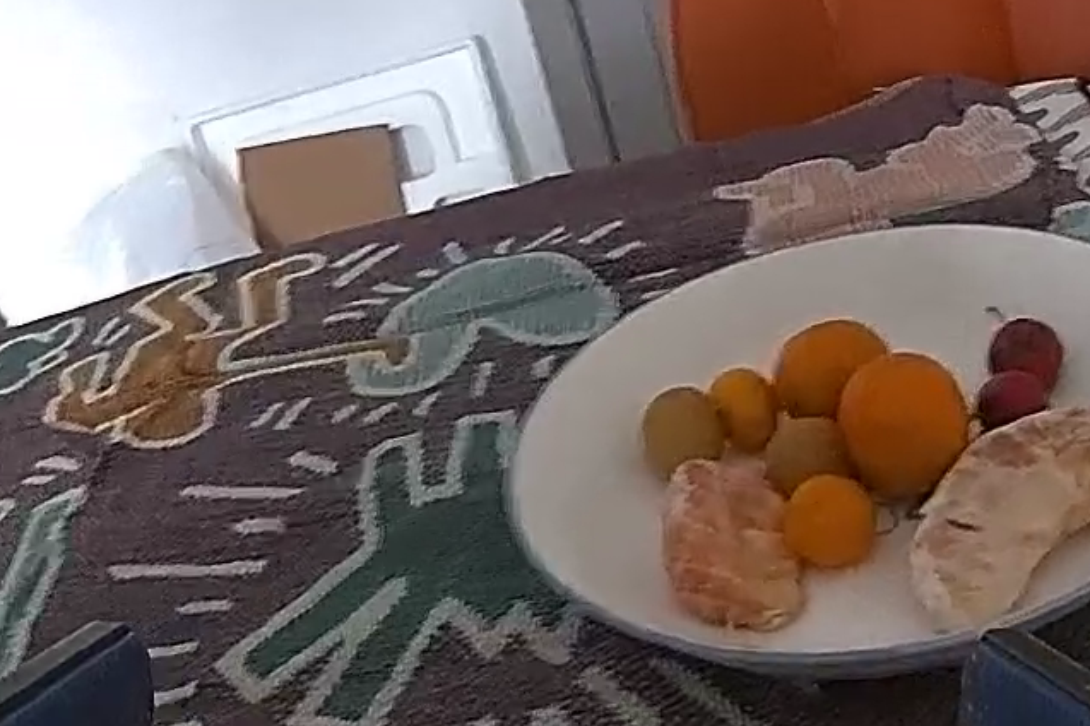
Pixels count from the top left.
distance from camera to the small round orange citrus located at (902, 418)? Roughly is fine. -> 34cm
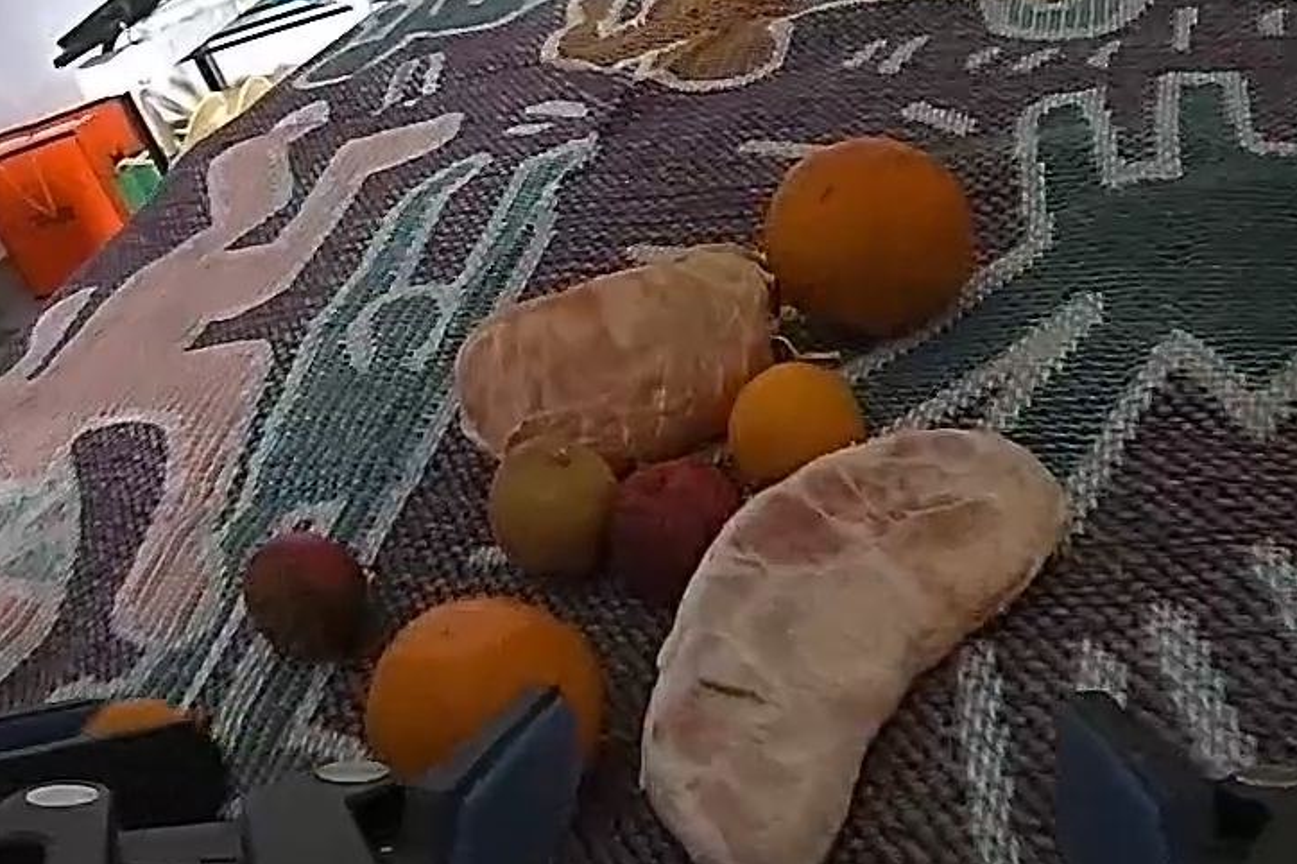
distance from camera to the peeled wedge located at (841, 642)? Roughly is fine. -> 20cm
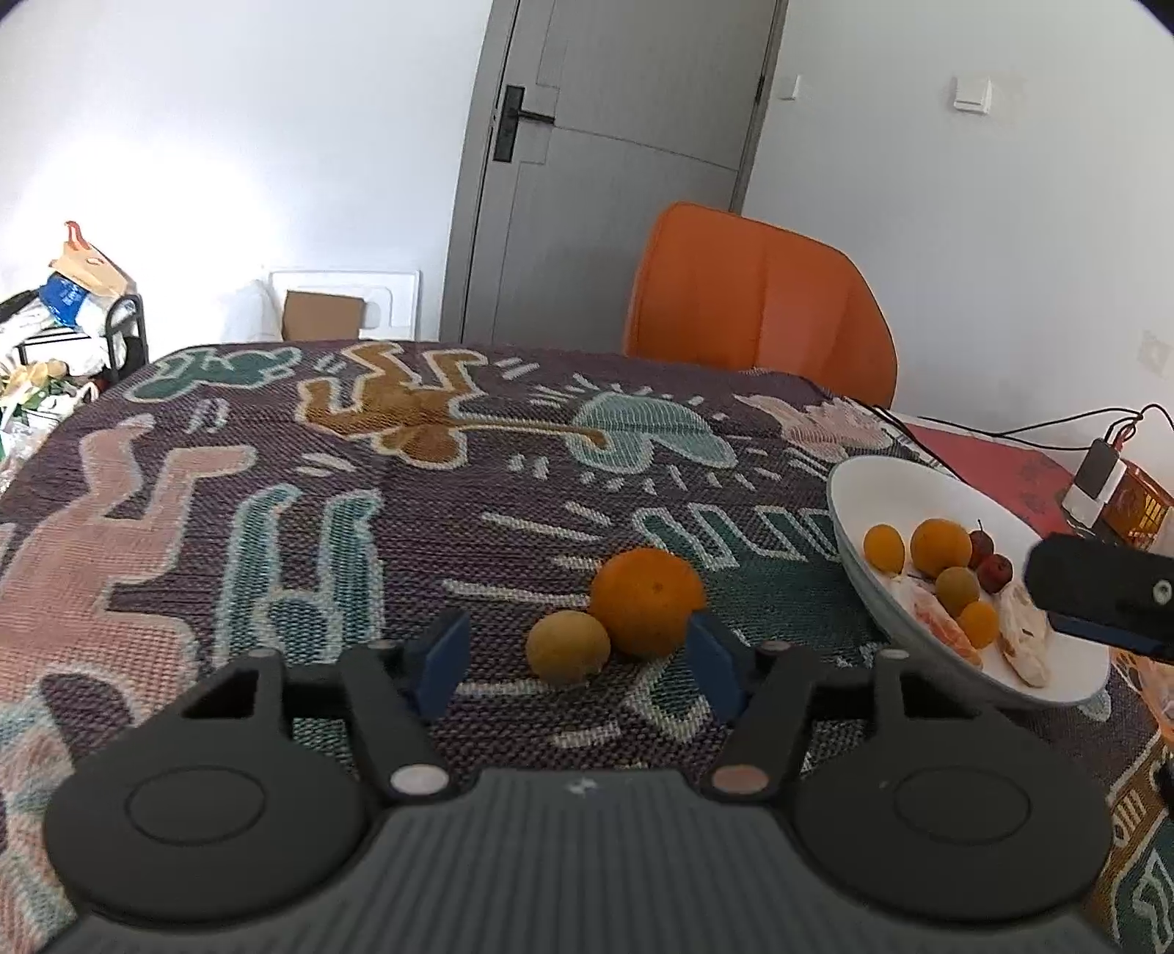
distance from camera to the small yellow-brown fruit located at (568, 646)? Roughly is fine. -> 17cm
